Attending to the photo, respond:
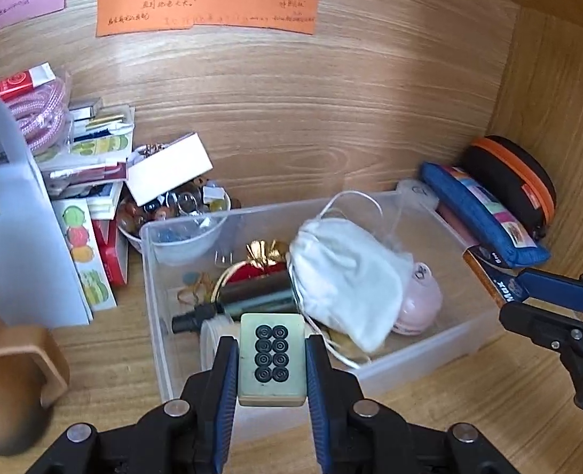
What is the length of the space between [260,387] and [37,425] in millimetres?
184

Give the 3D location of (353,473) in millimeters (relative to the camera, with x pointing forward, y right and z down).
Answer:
(61, 15, 55)

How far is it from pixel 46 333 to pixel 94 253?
9.3cm

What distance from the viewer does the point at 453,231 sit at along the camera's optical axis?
274mm

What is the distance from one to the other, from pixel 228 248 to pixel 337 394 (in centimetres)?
21.7

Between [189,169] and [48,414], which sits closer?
[48,414]

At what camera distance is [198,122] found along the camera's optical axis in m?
0.31

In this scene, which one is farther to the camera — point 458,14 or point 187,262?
point 458,14

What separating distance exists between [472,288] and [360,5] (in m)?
0.30

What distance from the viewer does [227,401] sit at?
0.271 ft

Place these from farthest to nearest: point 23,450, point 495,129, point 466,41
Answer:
point 495,129 > point 466,41 > point 23,450

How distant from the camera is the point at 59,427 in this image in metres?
0.16

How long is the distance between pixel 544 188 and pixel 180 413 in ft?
1.47

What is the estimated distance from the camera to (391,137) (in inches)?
15.92

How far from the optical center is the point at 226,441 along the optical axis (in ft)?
0.23

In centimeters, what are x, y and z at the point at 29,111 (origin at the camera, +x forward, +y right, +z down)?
(16.7, -18.5, -9.6)

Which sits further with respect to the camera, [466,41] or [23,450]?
[466,41]

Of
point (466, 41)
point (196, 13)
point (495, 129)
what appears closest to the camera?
point (196, 13)

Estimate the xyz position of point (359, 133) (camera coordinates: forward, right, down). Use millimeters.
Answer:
(385, 84, -128)

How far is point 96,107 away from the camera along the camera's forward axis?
0.23 m

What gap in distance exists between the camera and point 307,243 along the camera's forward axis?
242 millimetres

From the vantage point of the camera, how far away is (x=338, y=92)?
34.3 cm

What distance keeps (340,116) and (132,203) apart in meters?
0.24
